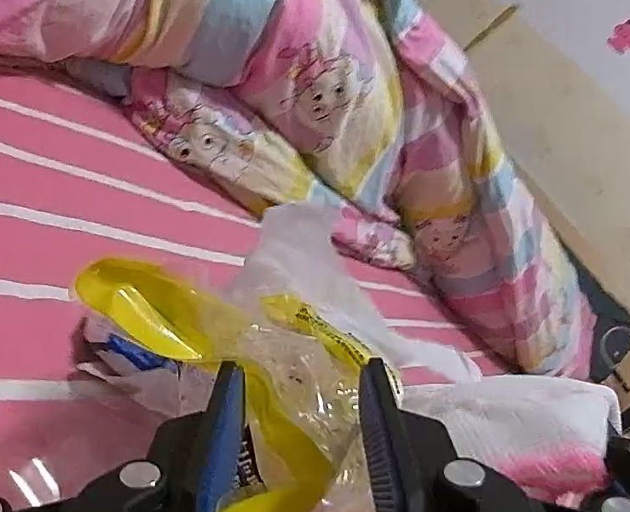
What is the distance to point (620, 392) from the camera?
1507mm

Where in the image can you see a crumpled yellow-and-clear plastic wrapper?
(280, 415)

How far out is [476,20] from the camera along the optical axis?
6.603 ft

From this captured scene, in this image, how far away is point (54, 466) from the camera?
0.685 feet

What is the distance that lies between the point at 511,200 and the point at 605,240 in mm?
1131

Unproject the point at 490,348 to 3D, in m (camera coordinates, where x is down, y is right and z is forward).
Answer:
(0.189, 0.357, 1.018)

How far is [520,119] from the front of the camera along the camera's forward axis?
1894 mm

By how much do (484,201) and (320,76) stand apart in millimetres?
390

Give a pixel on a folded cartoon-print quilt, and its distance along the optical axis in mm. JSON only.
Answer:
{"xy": [221, 31], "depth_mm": 461}

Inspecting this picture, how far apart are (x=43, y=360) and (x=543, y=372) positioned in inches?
41.39

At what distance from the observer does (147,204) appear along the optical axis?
43.4 cm

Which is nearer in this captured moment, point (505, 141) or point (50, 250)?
point (50, 250)

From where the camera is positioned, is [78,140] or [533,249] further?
[533,249]

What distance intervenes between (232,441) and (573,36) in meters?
2.20

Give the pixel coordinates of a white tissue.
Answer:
(306,270)

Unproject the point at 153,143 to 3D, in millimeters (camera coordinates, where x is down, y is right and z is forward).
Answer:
(-116, -166, 515)

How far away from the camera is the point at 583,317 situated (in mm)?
1238

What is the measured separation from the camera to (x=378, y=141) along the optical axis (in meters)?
0.66

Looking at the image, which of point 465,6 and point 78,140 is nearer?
point 78,140

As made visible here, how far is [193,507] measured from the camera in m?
0.07
